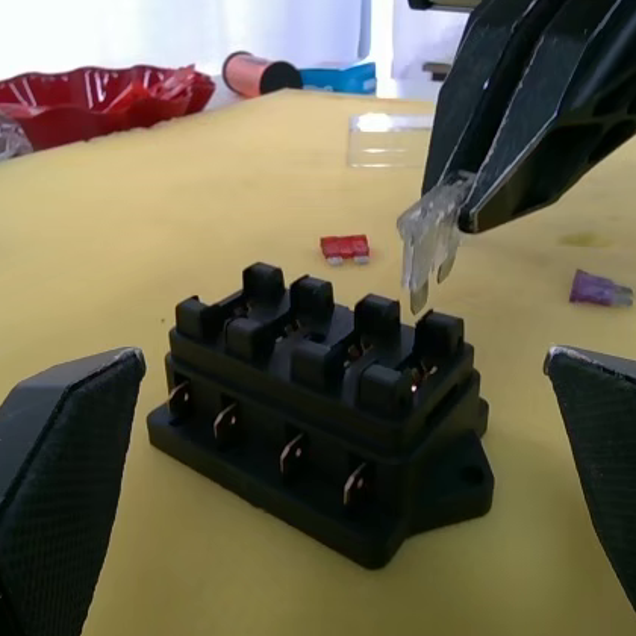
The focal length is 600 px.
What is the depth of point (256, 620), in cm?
10.5
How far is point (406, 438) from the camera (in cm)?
11.1
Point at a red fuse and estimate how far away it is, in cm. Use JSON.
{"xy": [342, 249], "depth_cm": 23.6}
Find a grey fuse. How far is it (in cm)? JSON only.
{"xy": [430, 241], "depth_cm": 9.9}
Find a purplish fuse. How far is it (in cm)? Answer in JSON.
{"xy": [600, 288], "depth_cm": 20.4}
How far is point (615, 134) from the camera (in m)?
0.101
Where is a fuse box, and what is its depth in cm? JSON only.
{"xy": [321, 424], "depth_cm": 11.9}
